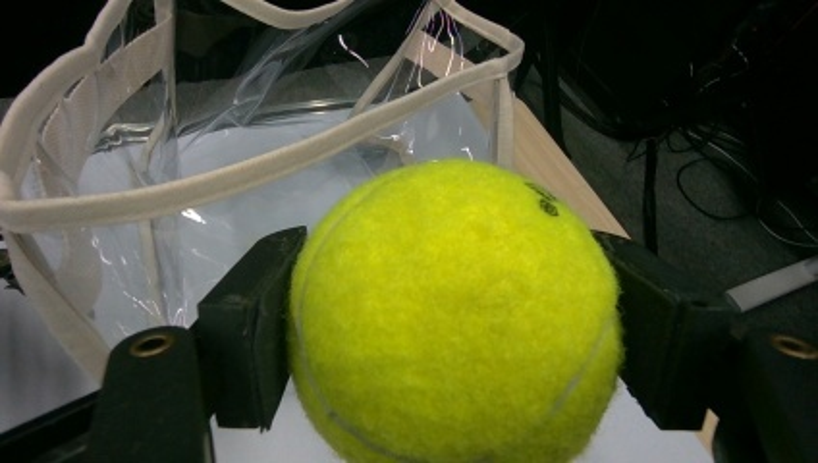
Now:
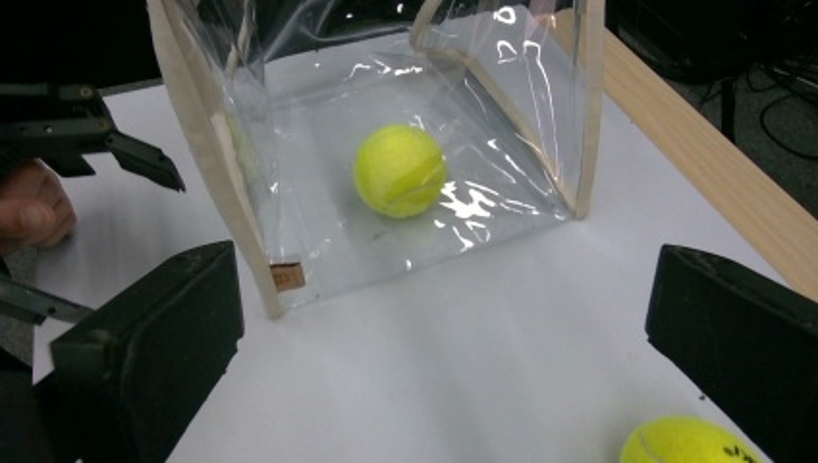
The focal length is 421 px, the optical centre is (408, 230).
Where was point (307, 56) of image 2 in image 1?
[236, 134]
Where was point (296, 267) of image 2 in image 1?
hidden
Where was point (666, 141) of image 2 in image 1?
hidden
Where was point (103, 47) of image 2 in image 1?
[21, 54]
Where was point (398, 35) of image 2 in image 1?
[332, 117]
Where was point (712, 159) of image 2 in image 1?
hidden
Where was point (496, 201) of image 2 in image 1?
hidden
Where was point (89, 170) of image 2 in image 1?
out of view
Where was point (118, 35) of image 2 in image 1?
[41, 44]
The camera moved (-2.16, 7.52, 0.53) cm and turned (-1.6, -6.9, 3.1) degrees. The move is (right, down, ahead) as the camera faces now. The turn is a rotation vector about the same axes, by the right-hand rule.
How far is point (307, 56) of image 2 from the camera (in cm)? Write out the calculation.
In image 1: (236, 134)
Lens distortion: small
Corrected for the turn = (236, 134) rotated by (1.6, 6.9, -3.1) degrees = (287, 134)
Disparity in y = 134 - 56 = 78 px
Pixels from centre = 134 - 230 = -96 px
Depth = (focal length × move down - pixels from centre × move ahead) / disparity = (421 × 7.52 - (-96) × 0.53) / 78 = (3165.92 - (-50.88)) / 78 = 3216.8 / 78 = 41.2 cm
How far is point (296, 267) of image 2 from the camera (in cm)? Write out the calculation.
In image 1: hidden, so can't triangulate
Depth by eye ≈ 23.9 cm
